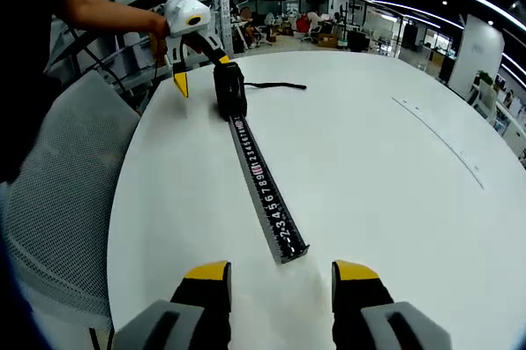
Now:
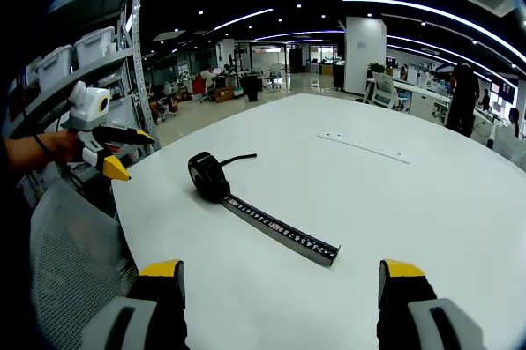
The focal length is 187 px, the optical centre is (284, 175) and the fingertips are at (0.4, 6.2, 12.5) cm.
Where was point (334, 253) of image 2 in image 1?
[298, 250]
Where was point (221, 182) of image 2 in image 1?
[238, 97]
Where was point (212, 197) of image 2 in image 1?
[223, 111]
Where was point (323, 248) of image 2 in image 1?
[289, 232]
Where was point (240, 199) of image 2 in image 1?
[247, 124]
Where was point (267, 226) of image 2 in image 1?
[249, 165]
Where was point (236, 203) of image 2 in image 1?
[241, 126]
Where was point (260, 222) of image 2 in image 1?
[245, 157]
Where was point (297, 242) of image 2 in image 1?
[265, 204]
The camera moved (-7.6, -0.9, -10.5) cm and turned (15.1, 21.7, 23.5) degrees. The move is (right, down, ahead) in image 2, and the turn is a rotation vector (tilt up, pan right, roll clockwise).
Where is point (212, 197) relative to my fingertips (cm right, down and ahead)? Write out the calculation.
In image 1: (223, 111)
Lens distortion: small
Corrected for the turn = (223, 111) rotated by (-15.1, -21.7, -23.5) degrees = (119, 204)
Parallax in x = 119 - 212 = -93 px
Pixels from centre = 119 - 284 = -165 px
Depth = (focal length * move right - pixels from centre * move ahead) / parallax = (187 * (-7.6) - (-165) * (-10.5)) / (-93) = (-1421.2 - 1732.5) / (-93) = -3153.7 / (-93) = 33.9 cm
Right of the camera ~ -13.9 cm
Down from the camera ~ 4.1 cm
Offset = (right, down, depth) - fingertips = (-13.9, 4.1, 33.9) - (0.4, 6.2, 12.5) = (-14.3, -2.1, 21.4) cm
Between the fingers? no
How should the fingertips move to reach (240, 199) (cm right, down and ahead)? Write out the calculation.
In image 1: (247, 124)
Lens distortion: small
Corrected for the turn = (247, 124) rotated by (-15.1, -21.7, -23.5) degrees = (156, 207)
Parallax in x = 156 - 240 = -84 px
Pixels from centre = 156 - 284 = -128 px
Depth = (focal length * move right - pixels from centre * move ahead) / parallax = (187 * (-7.6) - (-128) * (-10.5)) / (-84) = (-1421.2 - 1344) / (-84) = -2765.2 / (-84) = 32.9 cm
Right of the camera ~ -7.9 cm
Down from the camera ~ 4.3 cm
Offset = (right, down, depth) - fingertips = (-7.9, 4.3, 32.9) - (0.4, 6.2, 12.5) = (-8.3, -1.9, 20.4) cm
Between the fingers? no
